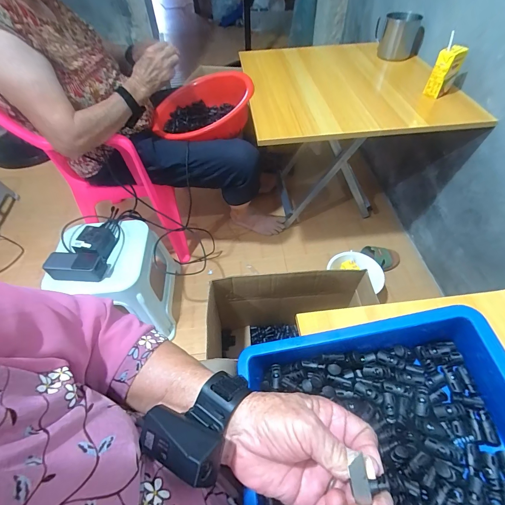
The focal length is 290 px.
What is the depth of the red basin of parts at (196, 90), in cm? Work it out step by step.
Edges: (154, 110), (248, 105)
Real size ≈ 30.3 cm
Size in pixels = √((248 − 154)² + (110 − 105)²) = 94 px
Distance = focal length × real size ÷ size in pixels = 290 × 30.3 ÷ 94 = 93.5 cm
